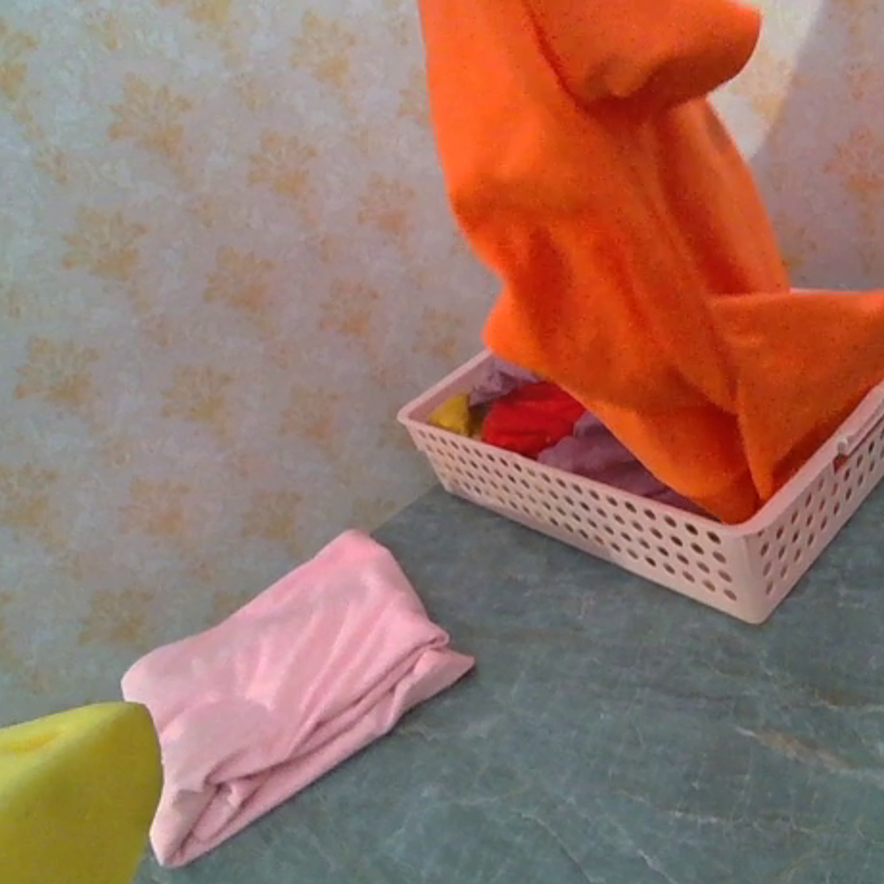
Relative to the basket @ (741, 570), is steering to the right a move away from or toward it?
(1) toward
(2) away from

(1)

Does the right half of the photo contain more or less of the pink cloth @ (267, 698) than the left half?
(1) less
(2) more

(1)

